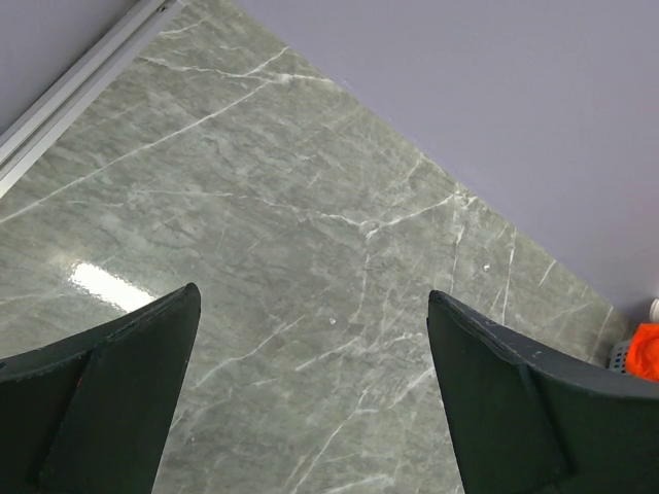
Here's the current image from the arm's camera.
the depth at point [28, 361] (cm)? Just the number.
7.8
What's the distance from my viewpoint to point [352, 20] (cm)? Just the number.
44.5
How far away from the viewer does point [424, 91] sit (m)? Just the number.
0.483
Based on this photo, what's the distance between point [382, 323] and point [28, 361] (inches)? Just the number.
16.5
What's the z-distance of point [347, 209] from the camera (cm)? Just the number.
48.7
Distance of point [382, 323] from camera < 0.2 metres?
no
